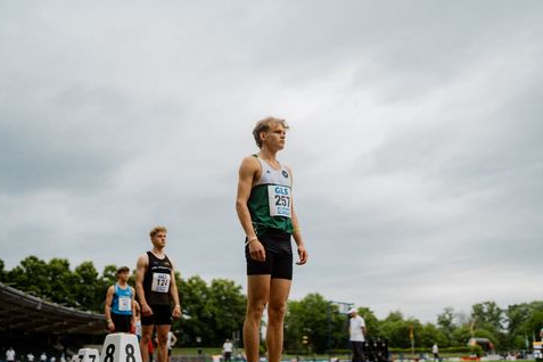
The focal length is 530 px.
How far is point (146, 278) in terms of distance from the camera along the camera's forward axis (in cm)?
790

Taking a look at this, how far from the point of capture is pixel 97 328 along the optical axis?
53.0 metres

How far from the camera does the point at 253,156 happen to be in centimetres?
483

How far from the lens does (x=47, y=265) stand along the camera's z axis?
68.7 meters

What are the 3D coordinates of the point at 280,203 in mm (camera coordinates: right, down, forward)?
(82, 200, 4741)

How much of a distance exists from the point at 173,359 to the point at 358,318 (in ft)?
134

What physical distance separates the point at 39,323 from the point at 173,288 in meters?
41.8

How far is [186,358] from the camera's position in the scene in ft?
180

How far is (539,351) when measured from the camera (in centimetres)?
2700

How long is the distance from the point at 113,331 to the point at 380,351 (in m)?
13.0

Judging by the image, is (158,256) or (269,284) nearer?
(269,284)

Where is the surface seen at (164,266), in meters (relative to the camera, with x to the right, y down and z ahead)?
(-1.62, 1.31, 8.11)

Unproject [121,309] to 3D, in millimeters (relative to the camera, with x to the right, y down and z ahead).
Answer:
(-2610, 2231, 9319)

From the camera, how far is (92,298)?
70291 mm

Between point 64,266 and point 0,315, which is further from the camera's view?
point 64,266

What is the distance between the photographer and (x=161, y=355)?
779 cm

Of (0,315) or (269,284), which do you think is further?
(0,315)

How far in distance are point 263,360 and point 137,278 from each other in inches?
1937

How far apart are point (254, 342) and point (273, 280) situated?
0.57m

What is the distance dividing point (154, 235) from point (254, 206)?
3.75 m

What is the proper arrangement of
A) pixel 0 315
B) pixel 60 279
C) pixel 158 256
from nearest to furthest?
pixel 158 256
pixel 0 315
pixel 60 279

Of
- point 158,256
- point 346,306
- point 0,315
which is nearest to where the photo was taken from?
point 158,256

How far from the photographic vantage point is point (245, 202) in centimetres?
461
